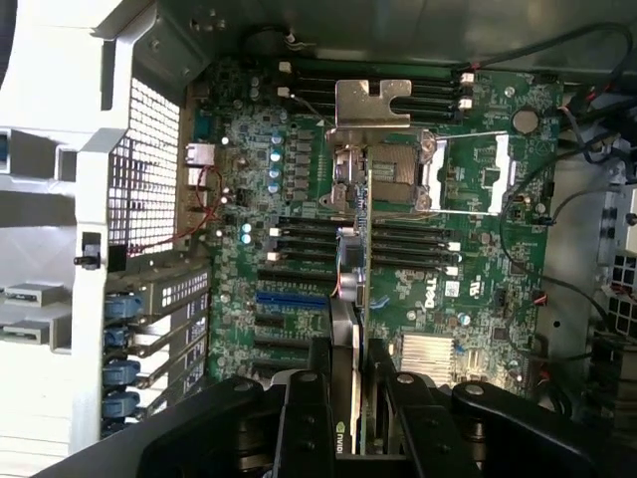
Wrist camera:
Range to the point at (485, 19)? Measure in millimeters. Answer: 247
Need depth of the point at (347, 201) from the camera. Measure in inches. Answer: 13.1
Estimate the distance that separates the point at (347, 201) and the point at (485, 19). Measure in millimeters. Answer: 160
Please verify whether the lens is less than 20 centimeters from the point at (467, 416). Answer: Yes
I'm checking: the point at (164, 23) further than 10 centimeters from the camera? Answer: Yes
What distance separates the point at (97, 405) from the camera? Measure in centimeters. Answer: 20.1
